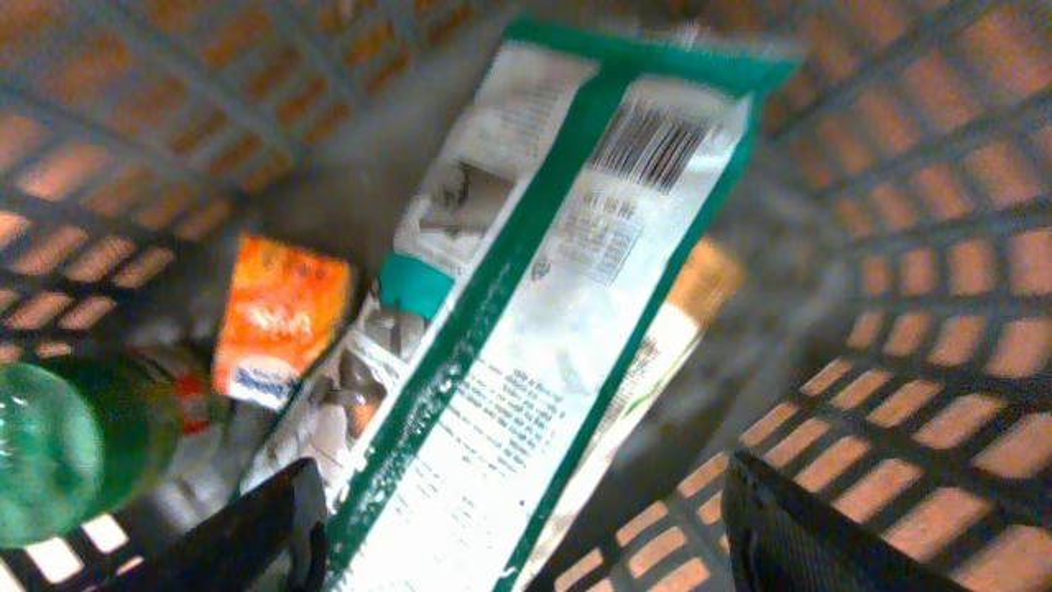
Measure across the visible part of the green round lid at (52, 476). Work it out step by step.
Physical span: about 5.6 cm
Opposite edges: (52, 374), (52, 535)
Span in pixels = 535 - 374 = 161 px
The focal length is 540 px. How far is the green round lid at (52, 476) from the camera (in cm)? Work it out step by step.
Depth = focal length * physical span / span in pixels = 540 * 5.6 / 161 = 18.8 cm
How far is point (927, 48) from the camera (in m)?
0.164
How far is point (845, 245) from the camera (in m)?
0.252
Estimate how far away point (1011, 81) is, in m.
0.150
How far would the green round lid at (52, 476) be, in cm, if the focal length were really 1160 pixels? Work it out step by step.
Depth = focal length * physical span / span in pixels = 1160 * 5.6 / 161 = 40.3 cm
